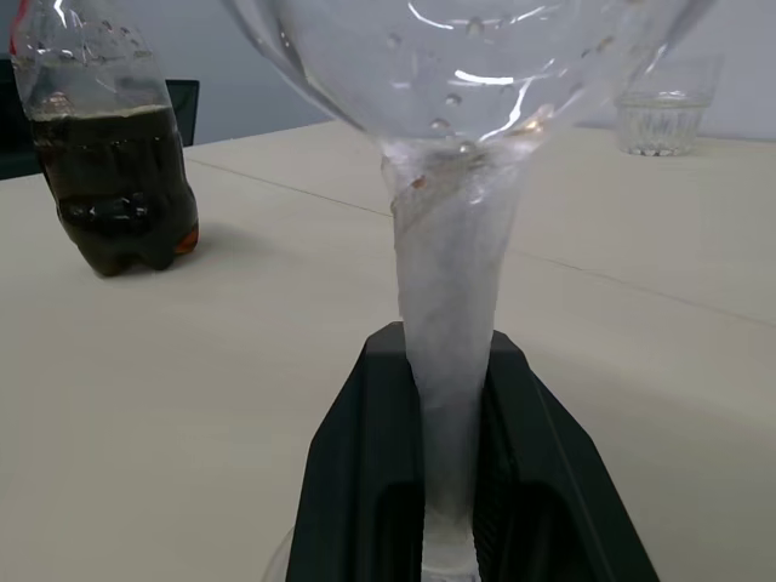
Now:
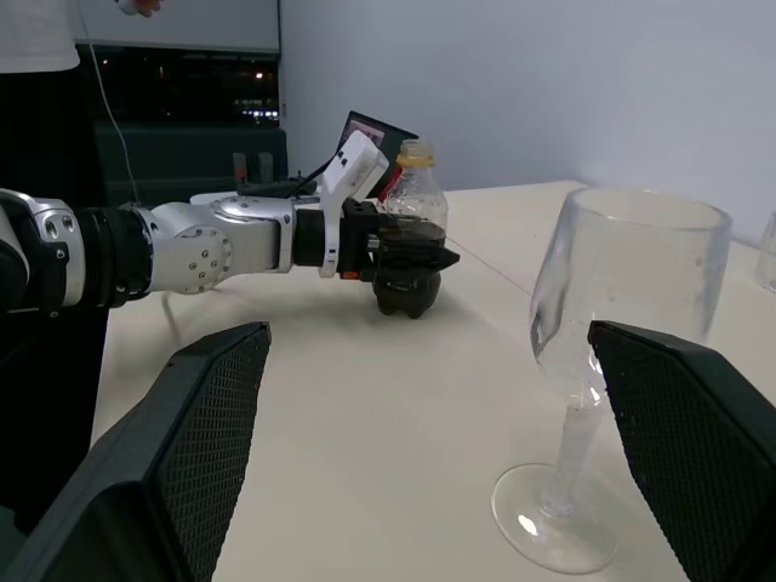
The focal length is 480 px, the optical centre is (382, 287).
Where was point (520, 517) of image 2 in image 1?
out of view
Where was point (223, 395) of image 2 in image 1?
on the gripper
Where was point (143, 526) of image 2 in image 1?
on the gripper
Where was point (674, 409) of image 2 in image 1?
on the gripper
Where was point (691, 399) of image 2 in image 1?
on the gripper
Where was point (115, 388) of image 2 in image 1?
out of view
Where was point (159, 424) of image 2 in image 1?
on the gripper
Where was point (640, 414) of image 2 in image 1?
on the gripper
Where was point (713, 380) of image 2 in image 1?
on the gripper
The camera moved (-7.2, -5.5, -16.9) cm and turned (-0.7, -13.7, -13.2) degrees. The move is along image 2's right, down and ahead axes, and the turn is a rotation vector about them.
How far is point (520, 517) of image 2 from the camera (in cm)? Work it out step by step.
Match in image 1: out of view, so can't triangulate
Estimated depth: about 28.3 cm
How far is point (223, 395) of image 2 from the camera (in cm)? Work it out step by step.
Match in image 1: it moves with the camera, so can't triangulate
Estimated depth: about 7.6 cm
